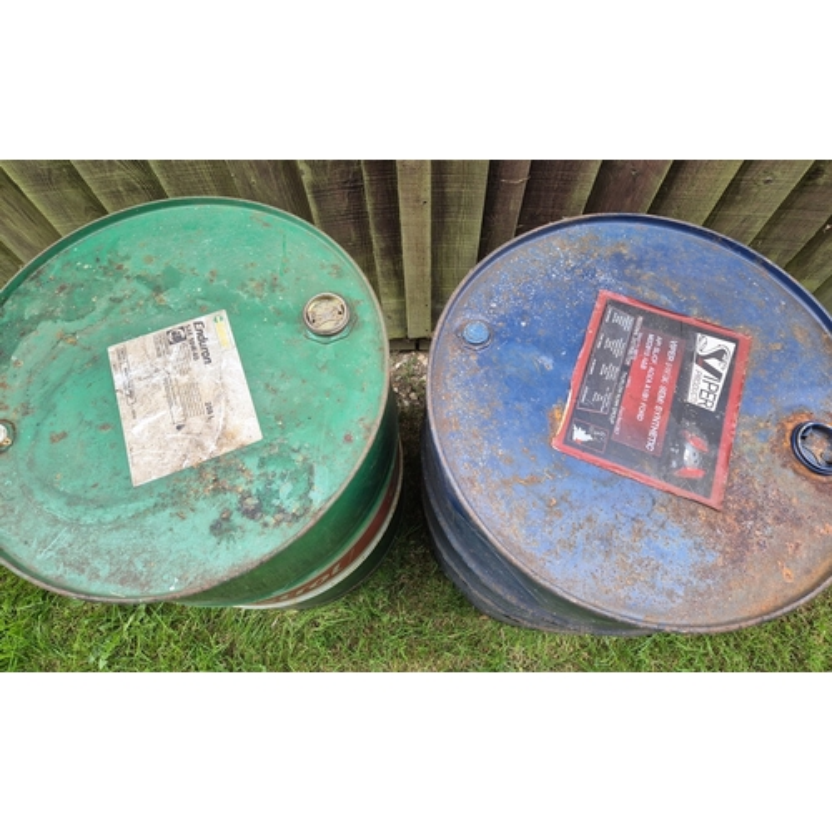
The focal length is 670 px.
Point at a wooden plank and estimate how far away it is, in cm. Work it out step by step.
Location: (416, 243)
Endpoints: (413, 160), (420, 336)
Size in the image = √((420 - 413)² + (336 - 160)²) = 176 px
True size ≈ 37.4 cm
Depth = focal length · true size / size in the image = 670 · 37.4 / 176 = 142.4 cm
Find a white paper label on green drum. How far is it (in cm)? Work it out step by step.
Location: (182, 396)
Endpoints: (162, 476), (205, 315)
Size in the image = √((205 - 162)² + (476 - 315)²) = 167 px
True size ≈ 23.4 cm
Depth = focal length · true size / size in the image = 670 · 23.4 / 167 = 93.9 cm
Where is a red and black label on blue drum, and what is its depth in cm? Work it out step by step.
Location: (656, 398)
Endpoints: (604, 292), (708, 505)
Size in the image = √((708 - 604)² + (505 - 292)²) = 237 px
True size ≈ 33.3 cm
Depth = focal length · true size / size in the image = 670 · 33.3 / 237 = 94.1 cm
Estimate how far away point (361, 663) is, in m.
1.472
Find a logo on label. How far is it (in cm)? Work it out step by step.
Location: (709, 370)
Endpoints: (701, 406), (716, 338)
Size in the image = √((716 - 701)² + (406 - 338)²) = 70 px
True size ≈ 10.0 cm
Depth = focal length · true size / size in the image = 670 · 10.0 / 70 = 95.7 cm
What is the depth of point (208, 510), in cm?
89.4
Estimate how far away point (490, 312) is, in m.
0.997
